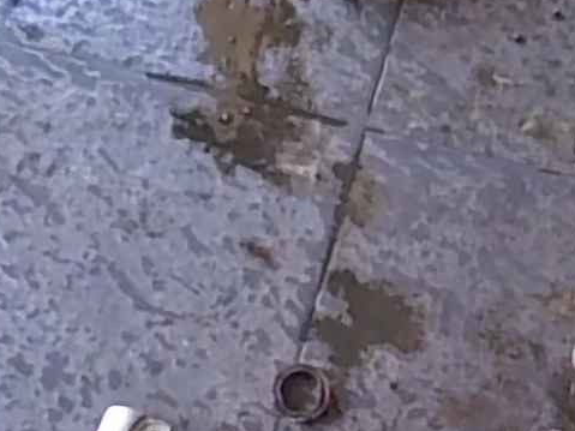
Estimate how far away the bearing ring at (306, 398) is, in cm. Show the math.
Endpoints: (303, 363), (303, 425)
Real span ≈ 4.0 cm
Span in pixels = 425 - 363 = 62 px
Focal length ≈ 880 px
Distance = focal length × real span / span in pixels = 880 × 4.0 / 62 = 56.8 cm
